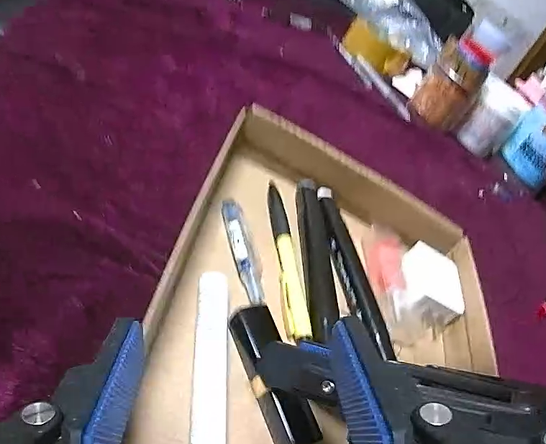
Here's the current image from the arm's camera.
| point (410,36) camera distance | 129.8 cm. |
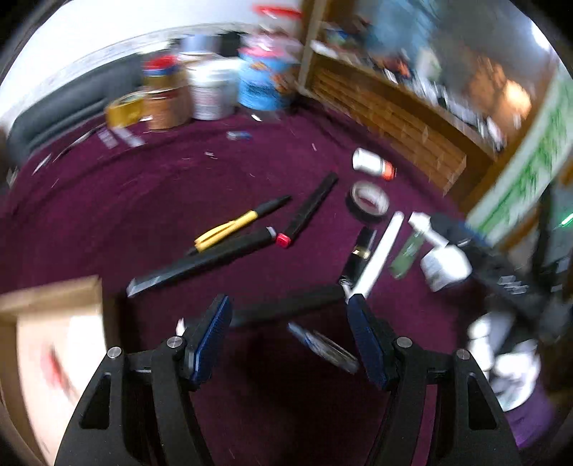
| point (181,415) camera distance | 4.1 cm. |
